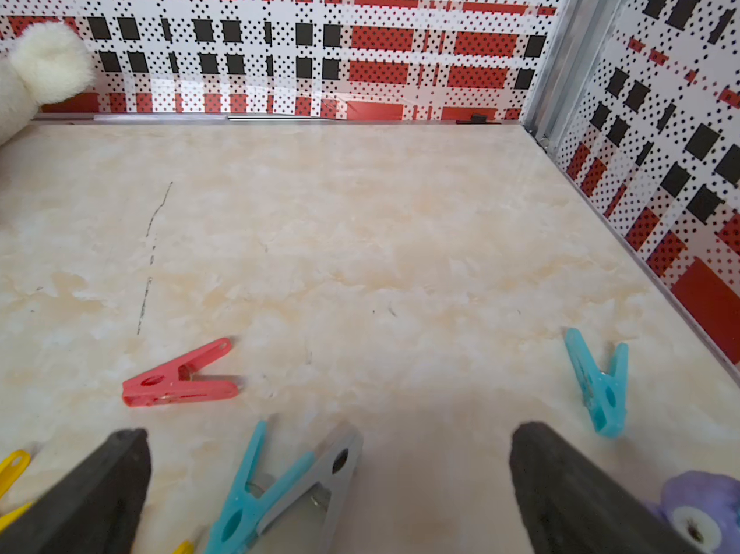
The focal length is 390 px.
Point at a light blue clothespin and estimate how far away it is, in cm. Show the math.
Location: (603, 387)
Endpoints: (580, 386), (627, 372)
Span in pixels = sqrt((627 - 580)**2 + (386 - 372)**2) = 49 px
Physical span ~ 2.8 cm
Depth = focal length * physical span / span in pixels = 390 * 2.8 / 49 = 22.3 cm
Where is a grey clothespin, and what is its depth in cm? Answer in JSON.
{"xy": [331, 471], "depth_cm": 17.9}
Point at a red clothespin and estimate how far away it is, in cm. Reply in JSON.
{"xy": [161, 387], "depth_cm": 20.6}
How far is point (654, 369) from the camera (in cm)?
23.3
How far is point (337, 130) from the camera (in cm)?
42.4
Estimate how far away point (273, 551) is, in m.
0.164
